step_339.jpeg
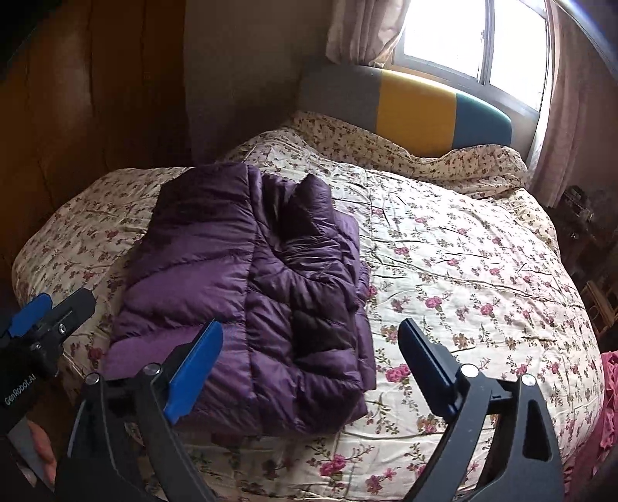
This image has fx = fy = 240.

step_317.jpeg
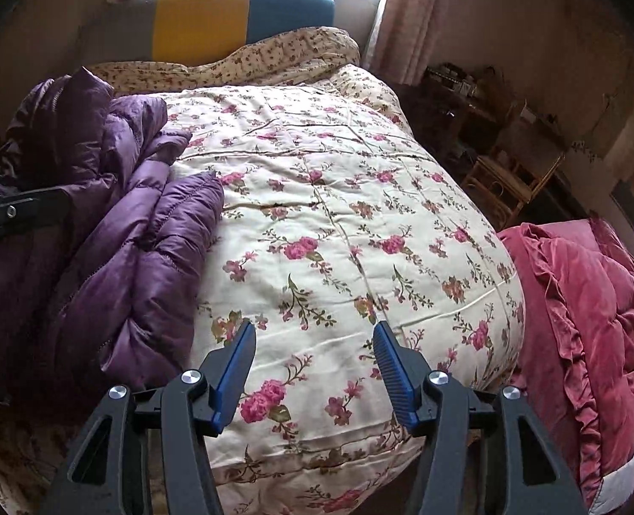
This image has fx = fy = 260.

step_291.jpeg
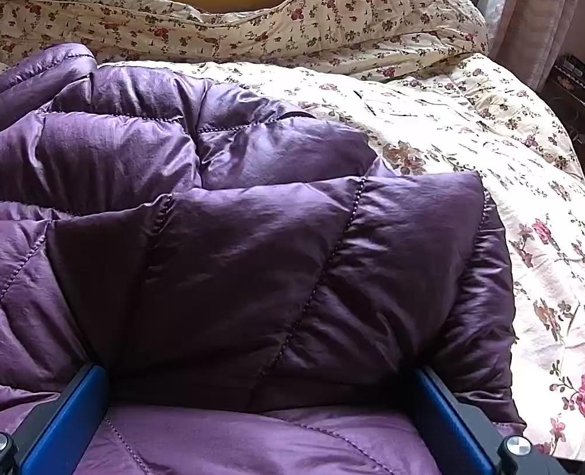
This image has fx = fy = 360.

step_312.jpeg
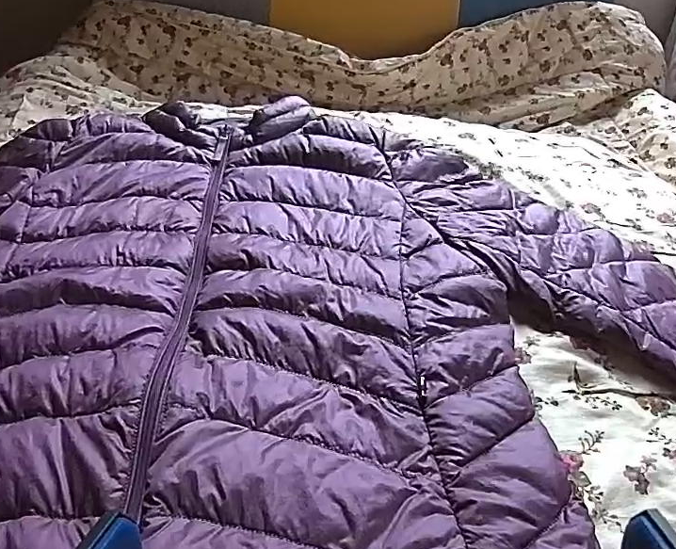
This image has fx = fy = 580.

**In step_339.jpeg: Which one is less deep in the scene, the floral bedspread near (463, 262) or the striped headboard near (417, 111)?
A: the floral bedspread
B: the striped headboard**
A

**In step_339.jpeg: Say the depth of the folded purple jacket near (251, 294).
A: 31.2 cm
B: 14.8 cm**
B

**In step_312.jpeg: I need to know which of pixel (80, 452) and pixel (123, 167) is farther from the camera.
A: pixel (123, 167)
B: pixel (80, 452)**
A

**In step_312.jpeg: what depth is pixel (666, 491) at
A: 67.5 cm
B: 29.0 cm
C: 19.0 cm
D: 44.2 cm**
B

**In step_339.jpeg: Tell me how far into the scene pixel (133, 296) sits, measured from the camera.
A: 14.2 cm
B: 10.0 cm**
A

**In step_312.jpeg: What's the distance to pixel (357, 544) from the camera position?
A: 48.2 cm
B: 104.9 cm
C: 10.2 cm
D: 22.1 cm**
D

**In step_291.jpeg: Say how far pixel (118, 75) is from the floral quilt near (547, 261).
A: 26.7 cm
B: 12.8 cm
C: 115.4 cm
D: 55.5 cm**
A

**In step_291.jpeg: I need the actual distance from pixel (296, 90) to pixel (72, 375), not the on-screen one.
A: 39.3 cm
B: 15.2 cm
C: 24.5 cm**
A

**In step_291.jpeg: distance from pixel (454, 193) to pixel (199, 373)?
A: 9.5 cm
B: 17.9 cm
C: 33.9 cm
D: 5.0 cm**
A

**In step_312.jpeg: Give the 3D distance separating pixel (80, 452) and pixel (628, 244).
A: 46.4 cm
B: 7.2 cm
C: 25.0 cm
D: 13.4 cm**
A

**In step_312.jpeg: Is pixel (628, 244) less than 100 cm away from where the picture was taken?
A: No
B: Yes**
B

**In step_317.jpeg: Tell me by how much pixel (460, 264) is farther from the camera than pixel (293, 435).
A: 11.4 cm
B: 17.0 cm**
A

